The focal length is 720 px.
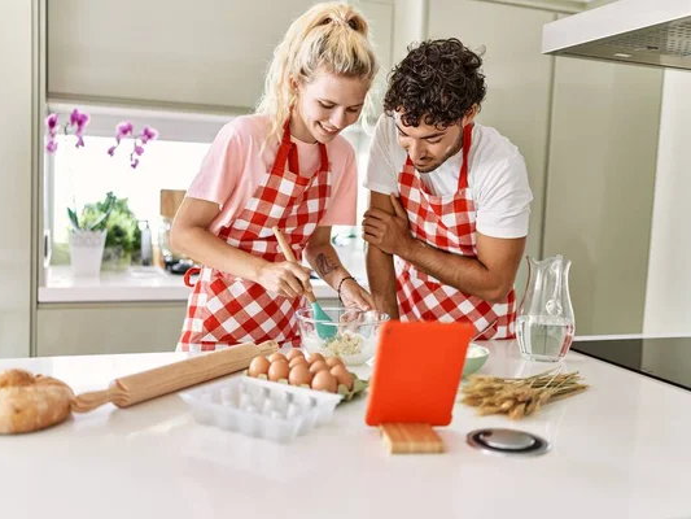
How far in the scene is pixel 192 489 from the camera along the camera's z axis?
0.71 m

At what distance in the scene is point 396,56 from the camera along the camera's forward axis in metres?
2.52

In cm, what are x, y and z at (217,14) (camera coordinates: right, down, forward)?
(-41, -79, 234)

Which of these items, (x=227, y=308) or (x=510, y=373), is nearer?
(x=510, y=373)

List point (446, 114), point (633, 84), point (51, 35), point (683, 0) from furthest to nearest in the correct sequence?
point (633, 84) > point (51, 35) > point (446, 114) > point (683, 0)

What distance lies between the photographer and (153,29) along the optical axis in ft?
7.49

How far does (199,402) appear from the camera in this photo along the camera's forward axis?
887 millimetres

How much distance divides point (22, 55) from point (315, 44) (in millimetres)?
1100

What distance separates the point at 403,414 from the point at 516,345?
62cm

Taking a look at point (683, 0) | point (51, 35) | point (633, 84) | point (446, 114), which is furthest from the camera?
point (633, 84)

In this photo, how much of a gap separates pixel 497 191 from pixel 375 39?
1.17 metres

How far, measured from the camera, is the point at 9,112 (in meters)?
2.06

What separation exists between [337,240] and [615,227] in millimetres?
1083

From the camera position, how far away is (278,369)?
98cm

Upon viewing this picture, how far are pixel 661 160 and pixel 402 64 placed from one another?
1.68m

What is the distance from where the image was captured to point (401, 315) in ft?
5.85

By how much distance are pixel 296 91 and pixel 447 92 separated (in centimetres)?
32

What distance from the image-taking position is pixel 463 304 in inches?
65.5

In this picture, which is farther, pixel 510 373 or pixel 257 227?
pixel 257 227

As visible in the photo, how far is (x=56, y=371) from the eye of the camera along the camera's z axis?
1.13 metres

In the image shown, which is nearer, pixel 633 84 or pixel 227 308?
pixel 227 308

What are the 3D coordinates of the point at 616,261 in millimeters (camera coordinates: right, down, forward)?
(1023, 7, 2727)

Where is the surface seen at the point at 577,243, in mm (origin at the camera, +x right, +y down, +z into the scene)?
(864, -60, 2689)
